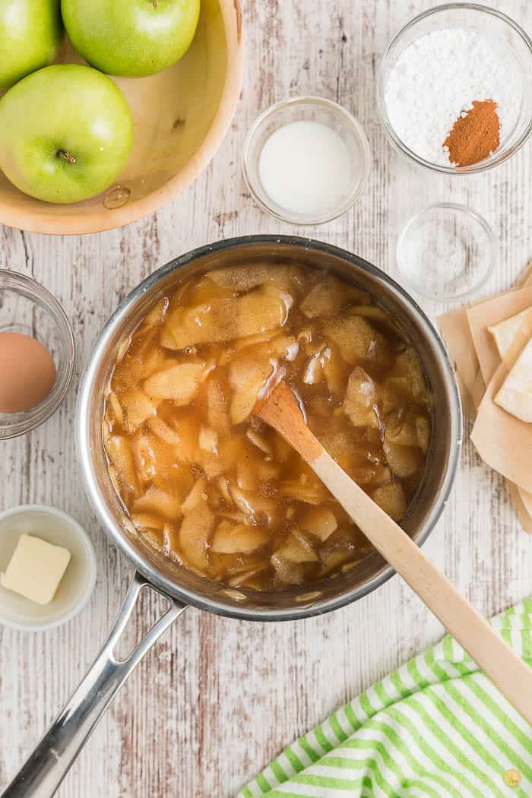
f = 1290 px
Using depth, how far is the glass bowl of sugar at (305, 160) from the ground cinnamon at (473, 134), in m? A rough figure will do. 0.10 m.
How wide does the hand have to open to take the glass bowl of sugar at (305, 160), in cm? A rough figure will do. 7 cm.
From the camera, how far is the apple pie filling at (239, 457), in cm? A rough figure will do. 71 cm.
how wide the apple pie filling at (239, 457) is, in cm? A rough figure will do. 18 cm.
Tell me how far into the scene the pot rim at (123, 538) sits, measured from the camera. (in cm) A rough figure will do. 69 cm.
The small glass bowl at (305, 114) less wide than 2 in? Nope.
